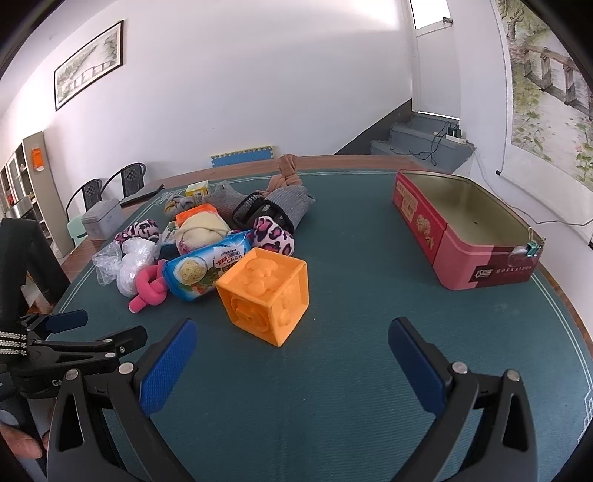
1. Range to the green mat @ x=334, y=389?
Looks like 0.141 m.
